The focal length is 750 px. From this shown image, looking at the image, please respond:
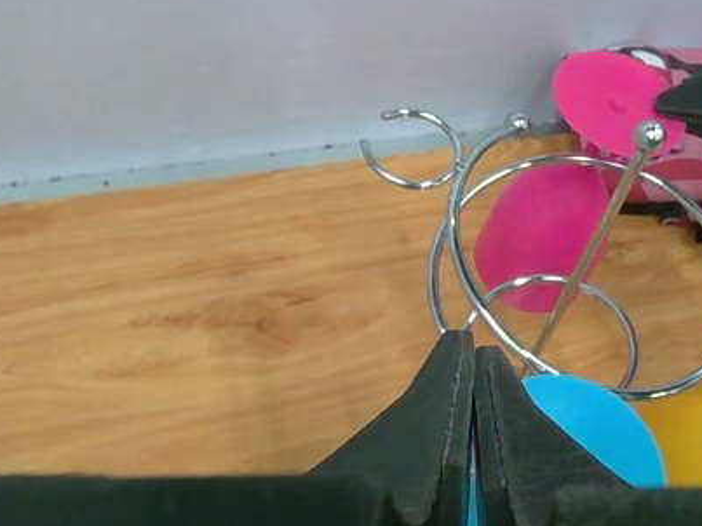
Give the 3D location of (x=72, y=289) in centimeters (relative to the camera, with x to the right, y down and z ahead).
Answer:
(-19.7, 1.9, 58.1)

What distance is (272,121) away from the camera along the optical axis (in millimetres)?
678

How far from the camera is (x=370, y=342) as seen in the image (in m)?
0.57

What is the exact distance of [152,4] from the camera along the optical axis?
0.56 meters

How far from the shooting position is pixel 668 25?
2.345 feet

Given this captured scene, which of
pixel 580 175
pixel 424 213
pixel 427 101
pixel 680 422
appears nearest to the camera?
pixel 680 422

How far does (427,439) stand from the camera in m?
0.09

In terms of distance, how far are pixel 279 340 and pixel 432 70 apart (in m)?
0.29

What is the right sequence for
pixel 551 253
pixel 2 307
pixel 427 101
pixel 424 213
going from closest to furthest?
pixel 551 253 < pixel 2 307 < pixel 424 213 < pixel 427 101

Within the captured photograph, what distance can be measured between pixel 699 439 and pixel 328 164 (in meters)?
0.41

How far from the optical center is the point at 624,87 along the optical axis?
388 mm

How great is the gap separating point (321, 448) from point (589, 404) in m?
0.27

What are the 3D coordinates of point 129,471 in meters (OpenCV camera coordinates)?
(-0.138, 0.133, 0.507)

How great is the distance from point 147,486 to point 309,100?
2.138 feet

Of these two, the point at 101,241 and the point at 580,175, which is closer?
the point at 580,175

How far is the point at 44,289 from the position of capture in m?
0.58

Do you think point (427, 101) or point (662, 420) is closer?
point (662, 420)

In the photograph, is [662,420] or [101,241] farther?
[101,241]

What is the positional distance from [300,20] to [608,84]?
292 millimetres

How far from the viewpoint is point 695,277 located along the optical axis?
2.120 ft

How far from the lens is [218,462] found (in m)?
0.51

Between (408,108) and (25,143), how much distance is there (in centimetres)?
31.9

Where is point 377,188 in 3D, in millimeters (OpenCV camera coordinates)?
(26, -65, 672)
